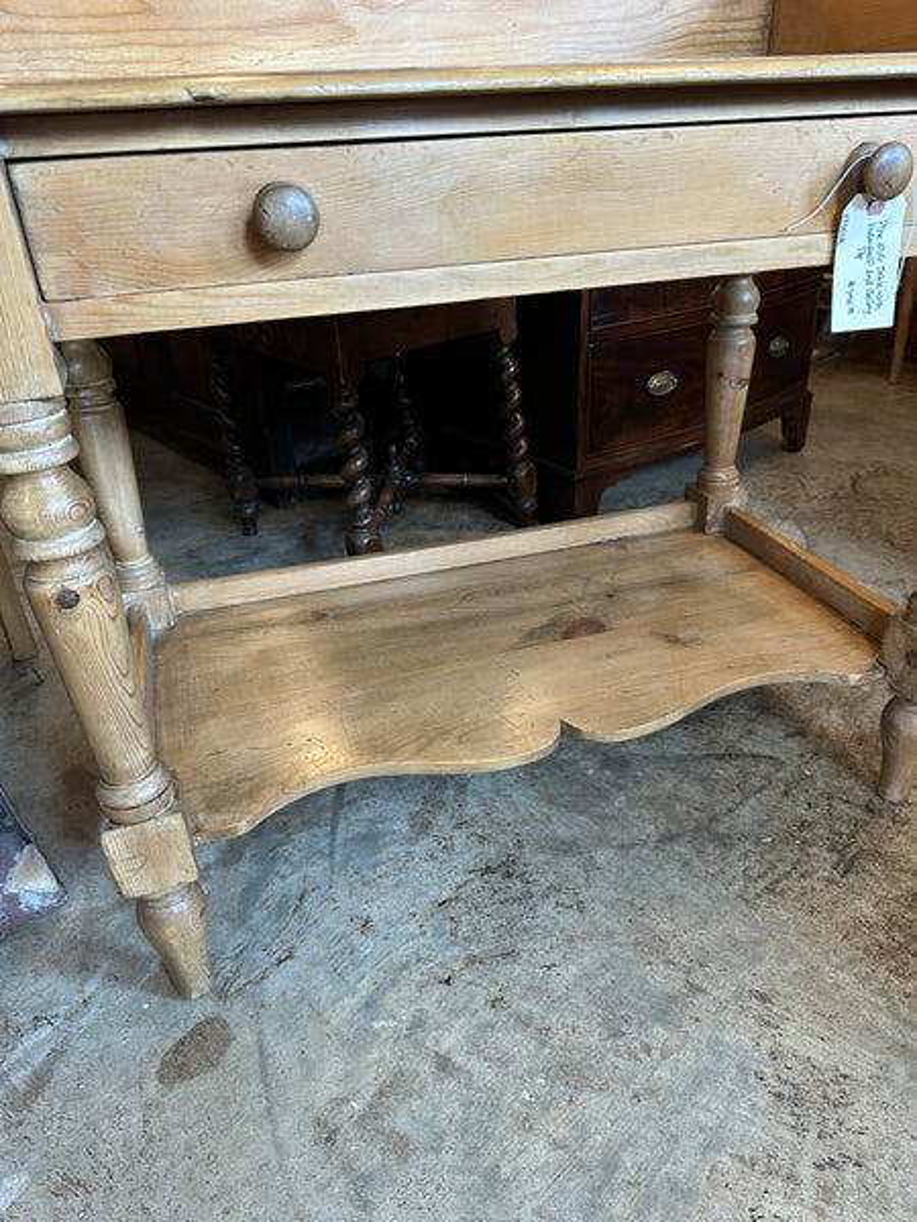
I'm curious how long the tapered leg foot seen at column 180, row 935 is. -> Roughly 0.11 metres
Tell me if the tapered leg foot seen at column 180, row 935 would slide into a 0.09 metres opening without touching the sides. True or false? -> True
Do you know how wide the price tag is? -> Roughly 0.06 metres
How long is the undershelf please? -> Roughly 0.78 metres
